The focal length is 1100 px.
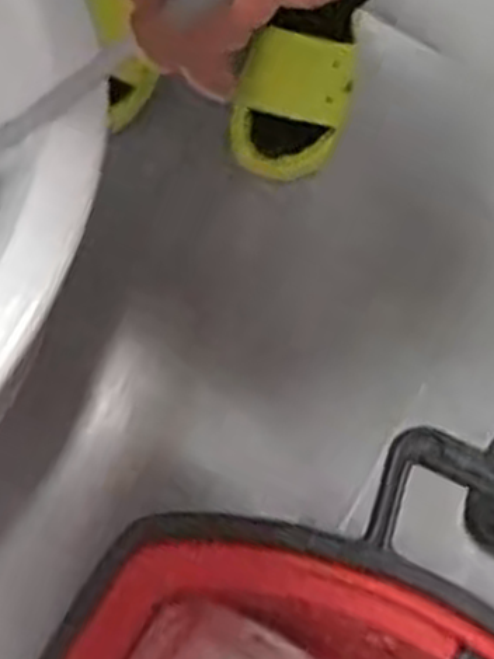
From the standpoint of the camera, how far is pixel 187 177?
1113 millimetres

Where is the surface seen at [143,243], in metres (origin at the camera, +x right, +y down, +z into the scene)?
(-0.104, -0.087, 1.107)

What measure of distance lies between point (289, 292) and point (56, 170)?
481 millimetres

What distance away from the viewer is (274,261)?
3.656 ft

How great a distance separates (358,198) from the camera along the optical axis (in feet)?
3.66

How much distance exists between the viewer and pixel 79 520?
105.4 cm

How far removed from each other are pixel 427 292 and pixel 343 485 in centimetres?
20.2

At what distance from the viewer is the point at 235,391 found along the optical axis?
109.5 centimetres

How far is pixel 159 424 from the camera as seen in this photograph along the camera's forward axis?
1.09 meters

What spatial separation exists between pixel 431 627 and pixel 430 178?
0.57 metres

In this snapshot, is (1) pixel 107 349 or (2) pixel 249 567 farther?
(1) pixel 107 349

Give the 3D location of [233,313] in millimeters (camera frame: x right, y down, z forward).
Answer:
(-14, -17, 1107)

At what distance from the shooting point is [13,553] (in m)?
1.04

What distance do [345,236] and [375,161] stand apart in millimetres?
82

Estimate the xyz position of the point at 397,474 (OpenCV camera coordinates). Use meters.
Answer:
(0.084, 0.080, 0.645)

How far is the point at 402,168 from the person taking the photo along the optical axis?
111.7cm

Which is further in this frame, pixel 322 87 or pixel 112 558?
pixel 322 87

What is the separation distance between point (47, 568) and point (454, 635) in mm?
503

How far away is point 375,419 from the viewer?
107.2 cm

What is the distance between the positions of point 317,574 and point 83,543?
448 mm

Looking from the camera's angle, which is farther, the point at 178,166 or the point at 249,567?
the point at 178,166
